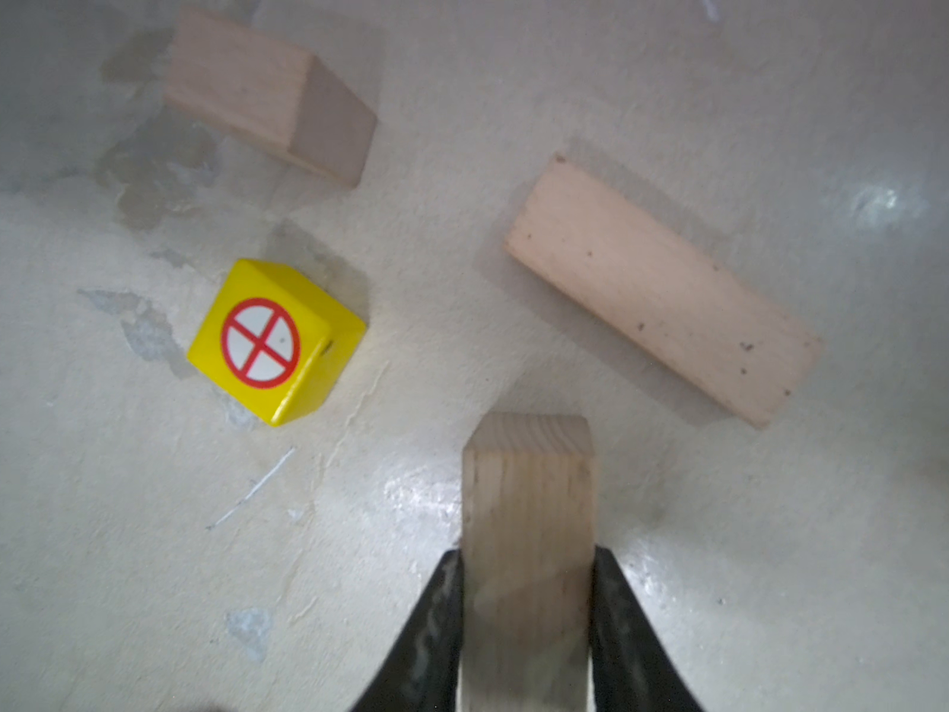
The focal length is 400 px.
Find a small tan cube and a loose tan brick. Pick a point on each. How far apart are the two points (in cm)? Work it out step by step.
Small tan cube: pixel (272, 92), depth ≈ 8.1 cm
Loose tan brick: pixel (662, 289), depth ≈ 9.3 cm
Gap across the image ≈ 9.0 cm
Depth gap = 9.3 − 8.1 = 1.2 cm
Distance = √(gap across the image² + depth gap²) = √(9.0² + 1.2²) = 9.1 cm
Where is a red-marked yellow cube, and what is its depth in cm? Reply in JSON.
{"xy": [275, 342], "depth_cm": 9.8}
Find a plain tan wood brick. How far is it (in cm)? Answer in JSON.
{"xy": [527, 493], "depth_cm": 8.5}
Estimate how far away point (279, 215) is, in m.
0.115
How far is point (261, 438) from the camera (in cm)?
12.2
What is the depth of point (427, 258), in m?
0.112
